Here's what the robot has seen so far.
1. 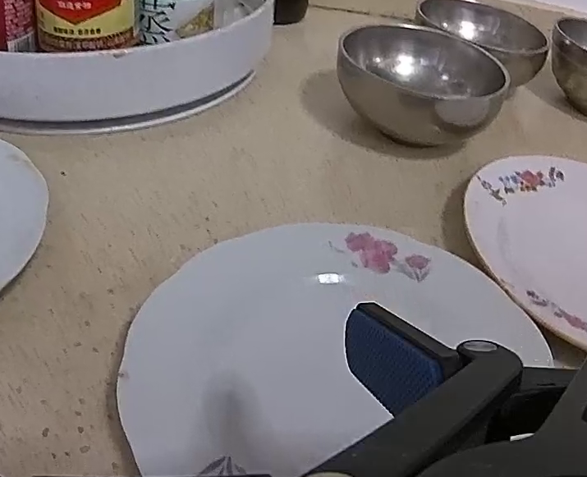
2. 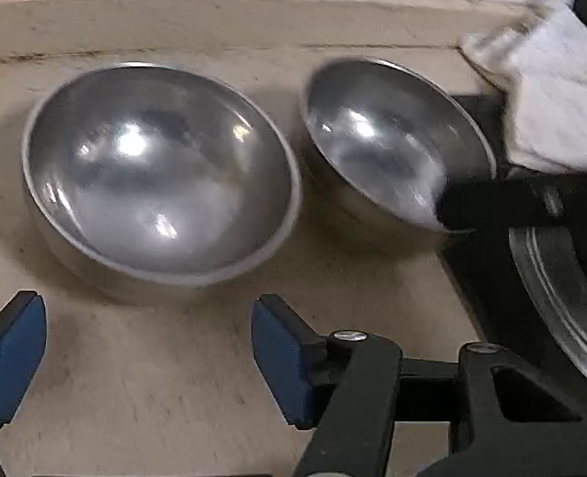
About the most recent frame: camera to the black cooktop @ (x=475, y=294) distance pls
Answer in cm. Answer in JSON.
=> {"result_cm": 33.7}
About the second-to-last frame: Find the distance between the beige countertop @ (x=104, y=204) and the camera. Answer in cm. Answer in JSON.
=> {"result_cm": 31.5}
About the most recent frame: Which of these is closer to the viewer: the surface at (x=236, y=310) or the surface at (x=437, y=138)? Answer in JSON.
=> {"result": "surface at (x=236, y=310)"}
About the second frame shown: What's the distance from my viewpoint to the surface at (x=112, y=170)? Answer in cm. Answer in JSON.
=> {"result_cm": 25.9}
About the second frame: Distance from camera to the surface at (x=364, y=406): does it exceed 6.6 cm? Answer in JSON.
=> {"result": true}
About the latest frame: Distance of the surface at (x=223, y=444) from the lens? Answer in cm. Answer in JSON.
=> {"result_cm": 24.3}
